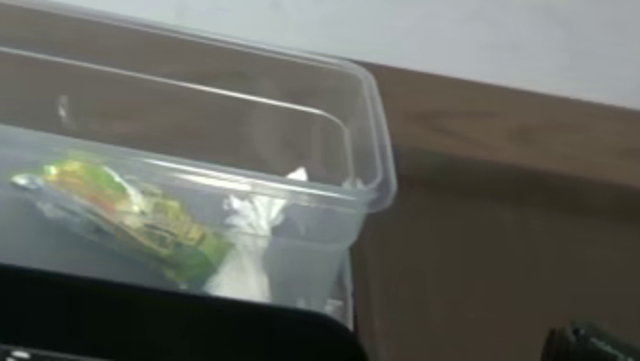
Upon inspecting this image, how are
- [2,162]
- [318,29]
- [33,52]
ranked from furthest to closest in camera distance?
1. [318,29]
2. [33,52]
3. [2,162]

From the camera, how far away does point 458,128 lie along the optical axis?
0.545 meters

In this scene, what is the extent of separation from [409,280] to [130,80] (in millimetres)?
205

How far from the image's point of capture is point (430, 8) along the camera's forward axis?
1.954 ft

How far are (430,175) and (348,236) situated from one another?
0.216 m

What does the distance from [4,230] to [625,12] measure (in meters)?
0.592

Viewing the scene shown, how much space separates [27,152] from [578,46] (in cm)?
56.2

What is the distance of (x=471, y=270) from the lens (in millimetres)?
391

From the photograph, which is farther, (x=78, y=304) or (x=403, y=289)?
(x=403, y=289)

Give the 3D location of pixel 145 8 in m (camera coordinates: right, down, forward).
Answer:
(-0.168, -0.165, 0.572)

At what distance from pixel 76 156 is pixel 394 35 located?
1.429 feet

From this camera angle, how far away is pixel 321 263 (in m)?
0.276

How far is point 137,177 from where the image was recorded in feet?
0.774

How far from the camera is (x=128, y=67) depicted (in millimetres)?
359

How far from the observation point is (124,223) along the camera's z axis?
0.256 meters

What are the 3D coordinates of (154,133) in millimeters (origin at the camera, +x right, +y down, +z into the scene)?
(-106, -30, 387)

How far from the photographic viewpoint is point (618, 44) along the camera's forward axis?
2.081 feet

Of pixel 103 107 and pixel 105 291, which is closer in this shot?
pixel 105 291

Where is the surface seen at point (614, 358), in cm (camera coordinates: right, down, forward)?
(3.8, 2.3, 8.4)

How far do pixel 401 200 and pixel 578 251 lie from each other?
0.402 ft

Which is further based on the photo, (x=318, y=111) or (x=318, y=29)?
(x=318, y=29)

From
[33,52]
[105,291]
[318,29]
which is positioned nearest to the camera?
[105,291]

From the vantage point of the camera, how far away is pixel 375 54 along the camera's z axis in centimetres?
61.8
